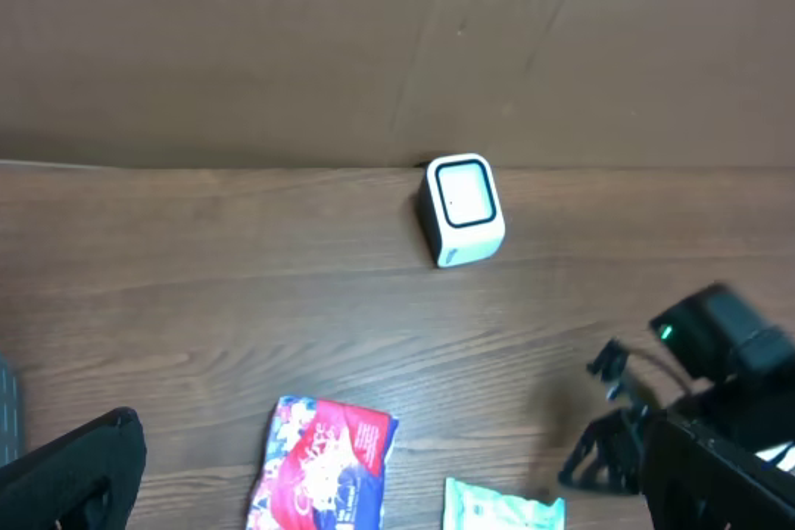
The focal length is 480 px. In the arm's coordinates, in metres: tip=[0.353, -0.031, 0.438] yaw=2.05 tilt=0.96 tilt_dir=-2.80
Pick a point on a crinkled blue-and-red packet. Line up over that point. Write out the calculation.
Crinkled blue-and-red packet: pixel (320, 485)
Going straight down, the gripper lands at: (301, 501)
Offset right in the image ≈ 0.015 m
Offset up in the image ≈ 0.014 m
Image right, in the arm's axes = (cos(yaw), sin(yaw)) = (cos(2.05), sin(2.05)) = (-0.461, 0.887)
Image up, in the arm's axes = (-sin(yaw), cos(yaw)) = (-0.887, -0.461)
Move = offset right × image right + offset up × image up = 0.015 × (-0.461, 0.887) + 0.014 × (-0.887, -0.461) = (-0.019, 0.007) m
Goal = tip + move = (0.353, -0.031) + (-0.019, 0.007) = (0.334, -0.024) m
Distance to move = √((-0.019)² + 0.007²) = 0.02025 m
Lined up to begin with (within 0.02 m)? 0.02025 ≥ 0.02, so no
